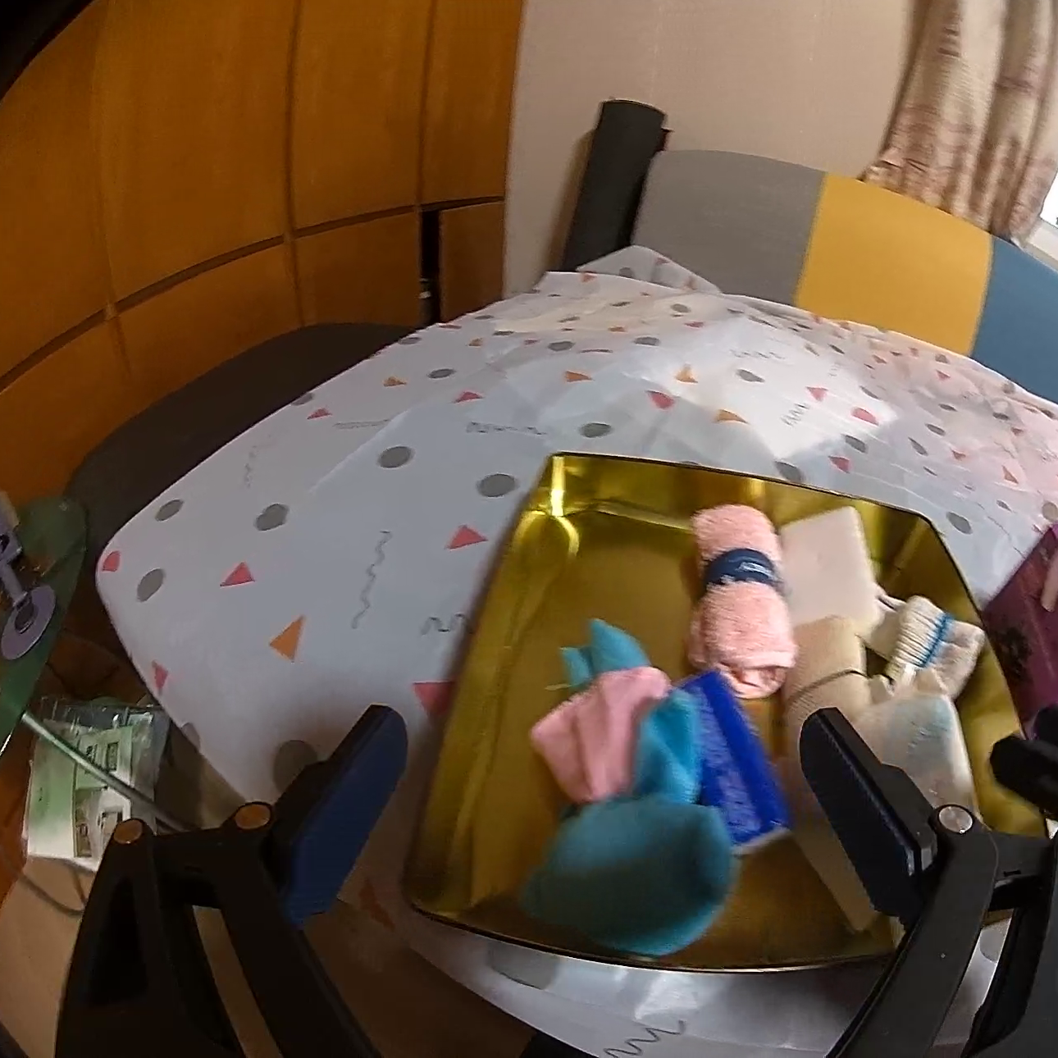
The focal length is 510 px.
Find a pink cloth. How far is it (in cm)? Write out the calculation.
Pixel: (586, 741)
Edge pixels: (555, 776), (668, 692)
Size in the image = √((668 − 555)² + (776 − 692)²) = 141 px
True size ≈ 5.5 cm
Depth = focal length × true size ÷ size in the image = 510 × 5.5 ÷ 141 = 19.9 cm
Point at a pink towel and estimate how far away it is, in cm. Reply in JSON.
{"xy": [740, 634], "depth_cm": 23.8}
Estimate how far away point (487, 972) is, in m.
0.154
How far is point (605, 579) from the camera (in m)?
0.315
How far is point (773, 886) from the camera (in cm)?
18.1
